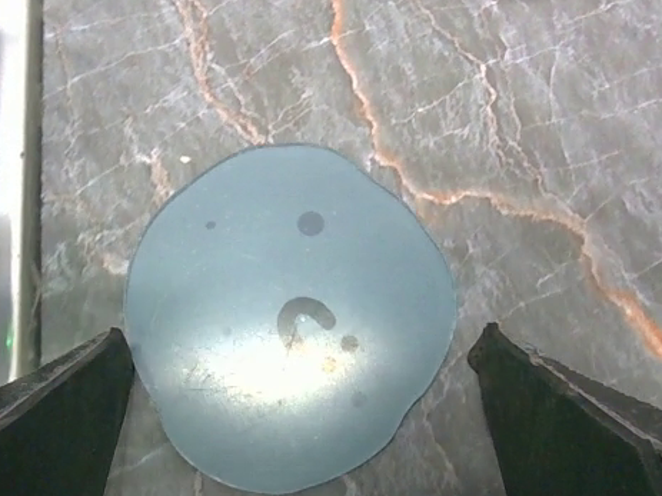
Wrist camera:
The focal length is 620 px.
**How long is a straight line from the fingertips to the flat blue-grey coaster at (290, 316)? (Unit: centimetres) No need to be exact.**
1

